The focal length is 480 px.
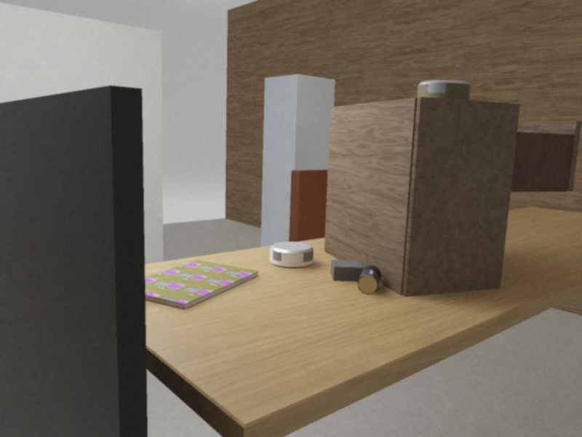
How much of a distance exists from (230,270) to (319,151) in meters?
1.975

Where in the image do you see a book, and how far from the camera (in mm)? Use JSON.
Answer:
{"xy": [193, 282], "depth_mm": 777}

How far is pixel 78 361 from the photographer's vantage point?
0.388m

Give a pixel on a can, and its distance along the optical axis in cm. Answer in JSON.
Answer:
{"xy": [444, 89], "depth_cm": 78.6}

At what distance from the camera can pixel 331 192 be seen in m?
1.022

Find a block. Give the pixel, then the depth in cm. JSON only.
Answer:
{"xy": [345, 270], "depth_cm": 84.2}

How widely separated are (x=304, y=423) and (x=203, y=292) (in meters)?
0.317

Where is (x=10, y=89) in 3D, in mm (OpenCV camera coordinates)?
(-1014, -464, 1752)

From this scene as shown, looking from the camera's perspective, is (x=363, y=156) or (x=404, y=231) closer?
(x=404, y=231)

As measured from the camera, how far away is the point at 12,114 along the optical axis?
0.496m

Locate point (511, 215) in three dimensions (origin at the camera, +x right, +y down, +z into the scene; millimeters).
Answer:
(775, -9, 1701)

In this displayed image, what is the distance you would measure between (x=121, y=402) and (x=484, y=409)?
6.325ft

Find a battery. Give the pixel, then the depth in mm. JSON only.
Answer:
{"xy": [369, 280], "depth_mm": 773}

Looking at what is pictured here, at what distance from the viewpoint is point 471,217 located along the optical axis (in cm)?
78.9

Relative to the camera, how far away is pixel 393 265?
2.611 feet

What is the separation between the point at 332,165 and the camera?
3.320 ft

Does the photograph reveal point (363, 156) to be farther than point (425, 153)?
Yes

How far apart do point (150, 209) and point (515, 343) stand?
78.39 inches

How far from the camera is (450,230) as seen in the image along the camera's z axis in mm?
780

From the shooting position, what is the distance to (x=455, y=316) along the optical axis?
693mm

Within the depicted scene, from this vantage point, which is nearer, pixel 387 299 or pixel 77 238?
pixel 77 238
